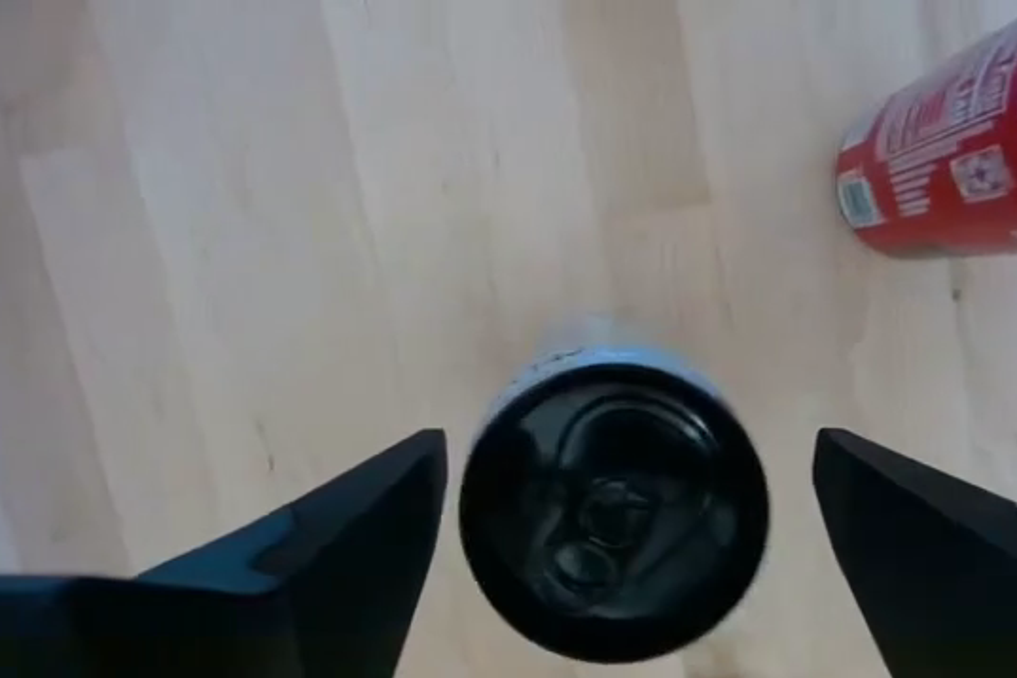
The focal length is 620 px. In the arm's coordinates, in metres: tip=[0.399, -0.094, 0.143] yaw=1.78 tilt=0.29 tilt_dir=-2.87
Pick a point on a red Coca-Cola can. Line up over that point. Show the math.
Red Coca-Cola can: pixel (1006, 160)
Where the gripper would land: (624, 454)
Error right in the picture ≈ 0.097 m
Error up in the picture ≈ 0.062 m
Picture right, in the arm's axes = (cos(yaw), sin(yaw)) = (cos(1.78), sin(1.78)) = (-0.208, 0.978)
Picture up, in the arm's axes = (-sin(yaw), cos(yaw)) = (-0.978, -0.208)
Move = error right * picture right + error up * picture up = 0.097 * (-0.208, 0.978) + 0.062 * (-0.978, -0.208) = (-0.081, 0.082) m
Goal = tip + move = (0.399, -0.094) + (-0.081, 0.082) = (0.318, -0.012) m
Length of the move = sqrt((-0.081)^2 + 0.082^2) = 0.115 m
Lined up before the move (within 0.02 m)? 0.115 >= 0.02, so no
